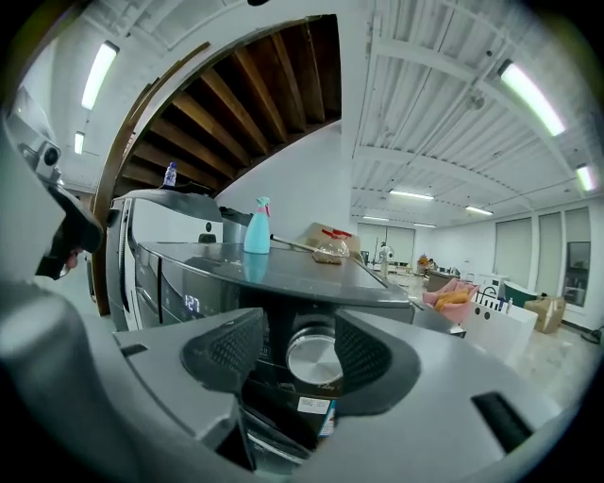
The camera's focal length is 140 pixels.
Between pixel 268,115 and pixel 388,175, the one closer to the camera is pixel 268,115.
From the viewpoint of this photo, pixel 423,193 is 338 centimeters away.
Pixel 233,115 and pixel 327,357 are 167 centimeters apart.
Of pixel 260,285 and pixel 233,115, the one with the larger depth is pixel 233,115.
The nearer to the camera, of pixel 327,357 and pixel 428,187, is pixel 327,357.
